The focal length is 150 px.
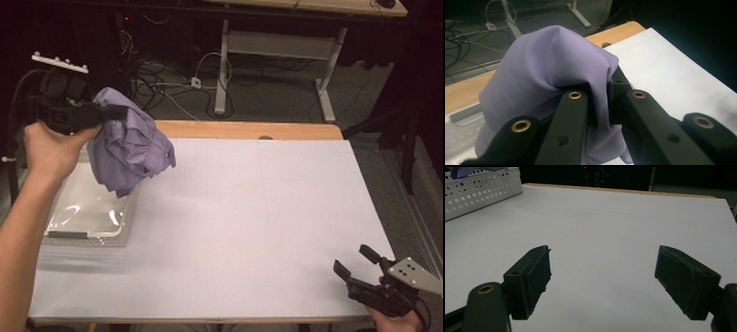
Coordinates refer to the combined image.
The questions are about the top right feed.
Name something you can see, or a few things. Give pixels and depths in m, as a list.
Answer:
- cloth (548, 82): 0.089 m

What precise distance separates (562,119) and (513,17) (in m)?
1.77

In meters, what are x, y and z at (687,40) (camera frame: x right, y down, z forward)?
(0.495, -0.220, 0.767)

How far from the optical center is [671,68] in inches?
21.54

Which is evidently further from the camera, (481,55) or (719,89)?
(481,55)

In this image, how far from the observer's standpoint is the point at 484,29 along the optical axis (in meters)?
1.42

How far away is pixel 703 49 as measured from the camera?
70.7 cm

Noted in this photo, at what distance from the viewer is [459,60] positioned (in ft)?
3.94

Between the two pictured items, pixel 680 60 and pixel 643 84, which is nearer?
pixel 643 84

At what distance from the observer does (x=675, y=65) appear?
560mm

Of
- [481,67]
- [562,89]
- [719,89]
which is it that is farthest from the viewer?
[481,67]

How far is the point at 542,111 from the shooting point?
0.332ft

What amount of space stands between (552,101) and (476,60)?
146.4 cm

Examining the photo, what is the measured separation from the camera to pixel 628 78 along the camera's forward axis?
48.8 cm

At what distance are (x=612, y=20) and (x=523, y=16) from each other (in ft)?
3.15

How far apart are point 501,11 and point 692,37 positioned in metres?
1.73

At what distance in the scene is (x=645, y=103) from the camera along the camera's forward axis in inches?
2.79

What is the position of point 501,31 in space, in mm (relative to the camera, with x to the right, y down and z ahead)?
(-878, -502, 1446)
